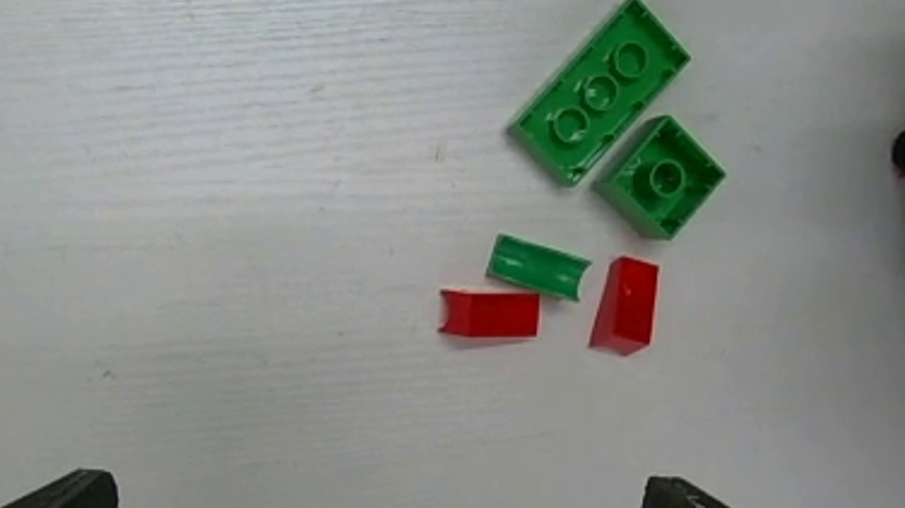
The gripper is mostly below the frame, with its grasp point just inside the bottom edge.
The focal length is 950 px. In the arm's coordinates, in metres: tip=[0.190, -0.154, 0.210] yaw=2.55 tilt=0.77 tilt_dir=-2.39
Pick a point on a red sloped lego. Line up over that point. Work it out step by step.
Red sloped lego: at (627, 319)
Going straight down, the gripper lands at: (280, 359)
Offset right in the picture ≈ 0.126 m
Offset up in the picture ≈ 0.013 m
Picture right, in the arm's axes = (cos(yaw), sin(yaw)) = (cos(2.55), sin(2.55)) = (-0.830, 0.558)
Picture up, in the arm's axes = (-sin(yaw), cos(yaw)) = (-0.558, -0.830)
Move = offset right · picture right + offset up · picture up = 0.126 · (-0.830, 0.558) + 0.013 · (-0.558, -0.830) = (-0.112, 0.060) m
Goal = tip + move = (0.190, -0.154) + (-0.112, 0.060) = (0.078, -0.094) m
Distance to move = √((-0.112)² + 0.060²) = 0.127 m
Lined up already (within 0.02 m)? 0.127 ≥ 0.02, so no
